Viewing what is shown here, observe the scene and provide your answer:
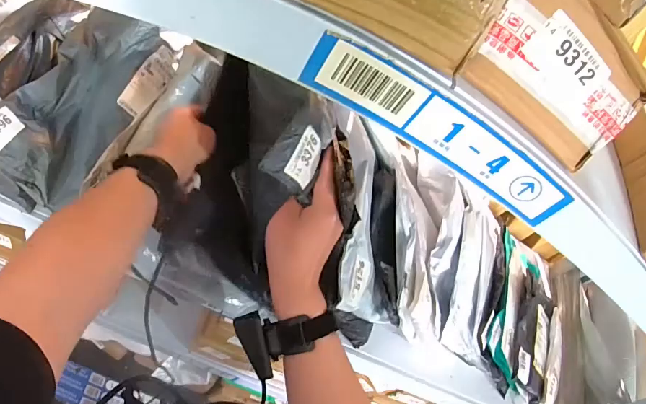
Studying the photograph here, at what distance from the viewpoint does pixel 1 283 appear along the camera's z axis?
23.7cm

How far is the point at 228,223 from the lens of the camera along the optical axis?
0.535 meters

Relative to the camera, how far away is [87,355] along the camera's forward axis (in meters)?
1.168

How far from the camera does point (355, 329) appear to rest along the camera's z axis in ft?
1.907

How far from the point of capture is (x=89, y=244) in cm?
29.1

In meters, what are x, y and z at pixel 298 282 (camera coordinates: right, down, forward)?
(-0.023, 0.078, 0.426)

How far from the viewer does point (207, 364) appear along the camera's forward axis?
2.744ft

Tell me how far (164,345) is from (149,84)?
553mm

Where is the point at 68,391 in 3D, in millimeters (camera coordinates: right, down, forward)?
(-751, 581, 1093)

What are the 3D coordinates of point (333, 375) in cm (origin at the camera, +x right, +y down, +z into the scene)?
(1.6, 15.6, 38.7)

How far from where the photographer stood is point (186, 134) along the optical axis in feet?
1.470

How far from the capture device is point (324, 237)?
434 millimetres

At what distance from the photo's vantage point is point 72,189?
0.466 metres
